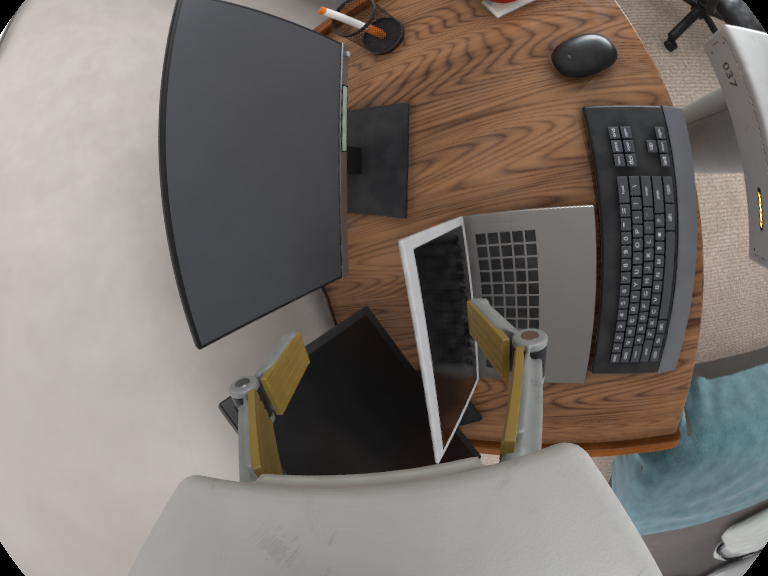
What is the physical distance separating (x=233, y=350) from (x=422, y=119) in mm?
525

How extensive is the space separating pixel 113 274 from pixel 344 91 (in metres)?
0.453

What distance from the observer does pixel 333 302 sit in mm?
628

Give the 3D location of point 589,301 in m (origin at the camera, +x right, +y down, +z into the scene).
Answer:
(0.304, 0.020, 0.333)

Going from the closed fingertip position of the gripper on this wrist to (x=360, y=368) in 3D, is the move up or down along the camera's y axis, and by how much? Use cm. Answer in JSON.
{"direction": "down", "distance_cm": 8.6}

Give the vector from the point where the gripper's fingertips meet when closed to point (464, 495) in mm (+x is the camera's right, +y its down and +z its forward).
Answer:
(13, 3, -132)

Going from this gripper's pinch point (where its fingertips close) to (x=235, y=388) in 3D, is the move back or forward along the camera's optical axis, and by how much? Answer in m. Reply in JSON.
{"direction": "back", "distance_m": 0.052}

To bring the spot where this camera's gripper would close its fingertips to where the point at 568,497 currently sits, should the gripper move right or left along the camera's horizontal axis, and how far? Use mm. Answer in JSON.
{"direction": "right", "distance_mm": 30}

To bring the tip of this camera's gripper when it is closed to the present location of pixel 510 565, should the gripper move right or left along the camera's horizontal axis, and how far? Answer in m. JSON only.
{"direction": "right", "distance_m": 0.017}

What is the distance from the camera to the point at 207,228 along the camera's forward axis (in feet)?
0.738

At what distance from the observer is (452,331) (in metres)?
0.341

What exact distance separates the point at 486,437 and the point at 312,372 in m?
0.433

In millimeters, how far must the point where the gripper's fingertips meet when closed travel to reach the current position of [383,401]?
260

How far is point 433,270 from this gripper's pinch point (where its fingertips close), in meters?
0.142

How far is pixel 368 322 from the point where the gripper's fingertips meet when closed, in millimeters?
289

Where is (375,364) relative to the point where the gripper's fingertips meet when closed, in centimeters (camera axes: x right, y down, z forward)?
(-1.4, 8.6, 25.0)

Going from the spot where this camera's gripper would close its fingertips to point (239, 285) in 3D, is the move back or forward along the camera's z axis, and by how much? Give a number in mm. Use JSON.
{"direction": "forward", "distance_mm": 103}

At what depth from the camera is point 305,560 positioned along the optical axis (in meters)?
0.028

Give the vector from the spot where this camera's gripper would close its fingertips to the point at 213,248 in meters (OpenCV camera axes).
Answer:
(-0.168, -0.072, 0.066)

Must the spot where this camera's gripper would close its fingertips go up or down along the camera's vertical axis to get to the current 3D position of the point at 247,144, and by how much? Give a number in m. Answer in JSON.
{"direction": "up", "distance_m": 0.181}
